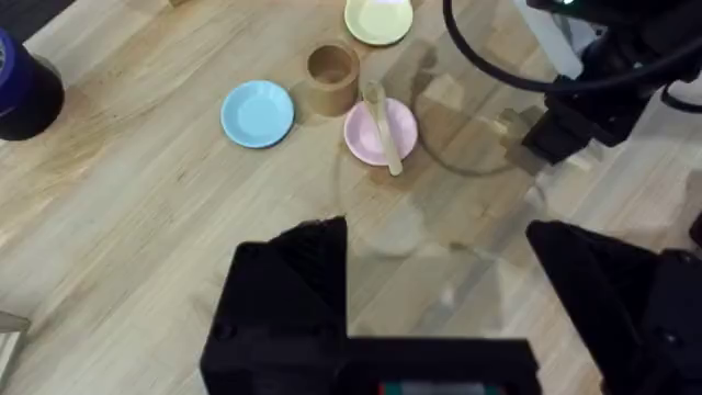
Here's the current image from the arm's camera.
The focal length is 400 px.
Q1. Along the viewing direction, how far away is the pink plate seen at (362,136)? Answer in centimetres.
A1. 43.6

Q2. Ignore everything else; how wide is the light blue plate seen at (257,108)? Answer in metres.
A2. 0.079

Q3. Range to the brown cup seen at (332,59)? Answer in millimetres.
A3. 418

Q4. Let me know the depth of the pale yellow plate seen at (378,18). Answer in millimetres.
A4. 471

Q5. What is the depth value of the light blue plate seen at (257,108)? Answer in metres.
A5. 0.445

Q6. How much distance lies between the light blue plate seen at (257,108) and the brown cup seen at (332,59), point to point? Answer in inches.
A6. 3.9

